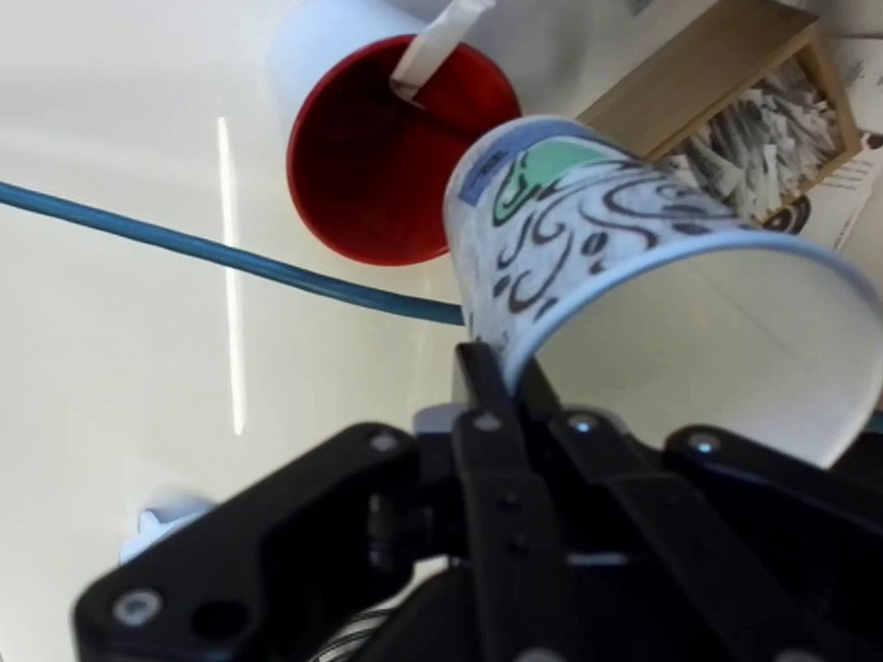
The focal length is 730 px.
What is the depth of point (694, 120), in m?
0.345
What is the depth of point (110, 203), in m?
0.369
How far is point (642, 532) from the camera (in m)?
0.092
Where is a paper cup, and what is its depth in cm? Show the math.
Position in the image: (694, 320)
Endpoints: (444, 204), (866, 419)
Size in pixels = √((866 − 444)² + (419 − 204)²) = 474 px
True size ≈ 12.2 cm
Distance = focal length × true size / size in pixels = 730 × 12.2 / 474 = 18.8 cm
